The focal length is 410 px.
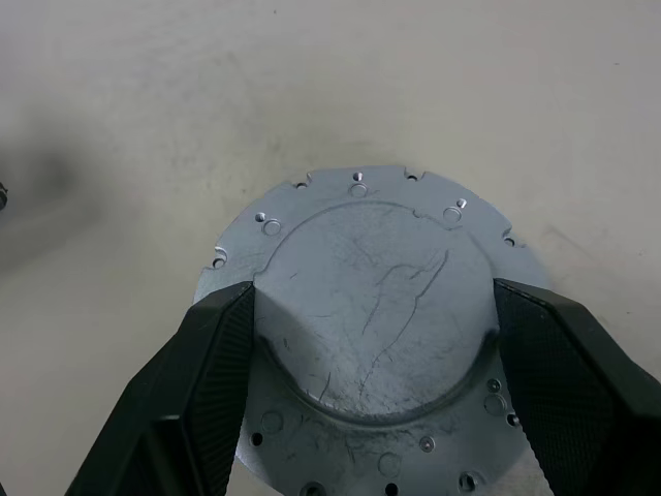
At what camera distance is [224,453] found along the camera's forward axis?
7.1 cm

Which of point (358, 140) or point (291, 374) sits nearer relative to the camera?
point (291, 374)

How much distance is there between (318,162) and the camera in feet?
0.590

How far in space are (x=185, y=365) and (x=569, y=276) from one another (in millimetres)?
137

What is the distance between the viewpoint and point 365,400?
8.6 cm

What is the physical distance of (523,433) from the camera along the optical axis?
8.5 centimetres

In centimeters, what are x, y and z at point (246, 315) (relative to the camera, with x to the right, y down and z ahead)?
(-1.8, 1.5, 8.9)

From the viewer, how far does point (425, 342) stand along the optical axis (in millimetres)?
91

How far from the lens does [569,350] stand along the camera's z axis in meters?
0.067

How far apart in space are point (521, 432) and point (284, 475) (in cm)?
5.0

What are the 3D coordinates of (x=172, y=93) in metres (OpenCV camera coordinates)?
(-0.079, -0.079, 0.205)

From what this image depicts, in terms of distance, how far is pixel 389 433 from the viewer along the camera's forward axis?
0.083 m

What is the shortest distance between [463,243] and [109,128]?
178 millimetres

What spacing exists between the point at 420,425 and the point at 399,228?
0.046 metres

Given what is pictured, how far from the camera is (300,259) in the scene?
0.101m

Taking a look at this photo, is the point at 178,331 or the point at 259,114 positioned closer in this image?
the point at 178,331

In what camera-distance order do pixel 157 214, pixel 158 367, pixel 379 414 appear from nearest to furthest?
pixel 158 367
pixel 379 414
pixel 157 214

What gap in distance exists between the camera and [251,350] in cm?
9.2

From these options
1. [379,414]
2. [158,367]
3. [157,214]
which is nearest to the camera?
[158,367]

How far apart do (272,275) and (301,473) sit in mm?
44

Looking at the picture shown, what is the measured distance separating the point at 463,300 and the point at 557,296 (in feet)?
0.066

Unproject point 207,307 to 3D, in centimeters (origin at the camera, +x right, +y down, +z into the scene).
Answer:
(-2.3, 1.1, 7.9)

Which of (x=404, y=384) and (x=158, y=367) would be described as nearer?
(x=158, y=367)
